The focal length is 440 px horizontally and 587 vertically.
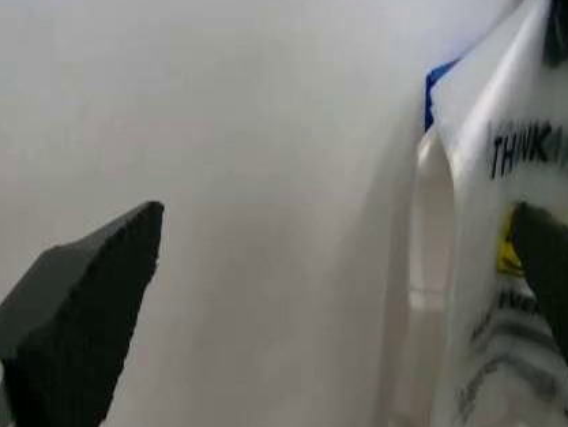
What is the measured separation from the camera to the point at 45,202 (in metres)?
0.46

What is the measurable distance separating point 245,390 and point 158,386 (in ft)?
0.32

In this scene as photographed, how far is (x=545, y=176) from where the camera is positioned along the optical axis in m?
0.46

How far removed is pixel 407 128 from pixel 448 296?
0.469 ft

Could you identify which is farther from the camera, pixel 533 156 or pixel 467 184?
pixel 533 156

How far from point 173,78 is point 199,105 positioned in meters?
0.03

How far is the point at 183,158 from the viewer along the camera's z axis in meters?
0.46

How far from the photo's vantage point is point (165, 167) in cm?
45.6

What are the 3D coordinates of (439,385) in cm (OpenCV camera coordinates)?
(14.2, 11.8, 39.8)

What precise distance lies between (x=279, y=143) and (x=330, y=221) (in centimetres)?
8.1

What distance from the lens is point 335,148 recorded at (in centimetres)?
45.6

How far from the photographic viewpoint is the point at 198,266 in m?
0.47

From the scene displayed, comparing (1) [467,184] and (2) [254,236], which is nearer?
(1) [467,184]

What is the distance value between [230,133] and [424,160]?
190 millimetres

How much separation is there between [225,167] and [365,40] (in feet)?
0.56

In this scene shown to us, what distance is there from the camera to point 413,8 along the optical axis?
0.44m

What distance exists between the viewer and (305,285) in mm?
479

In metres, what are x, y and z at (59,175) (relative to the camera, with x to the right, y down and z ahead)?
(-0.227, -0.029, 0.456)

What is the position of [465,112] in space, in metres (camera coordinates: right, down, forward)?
(0.157, -0.065, 0.377)

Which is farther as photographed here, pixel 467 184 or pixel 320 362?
pixel 320 362

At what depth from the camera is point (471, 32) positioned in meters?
0.44
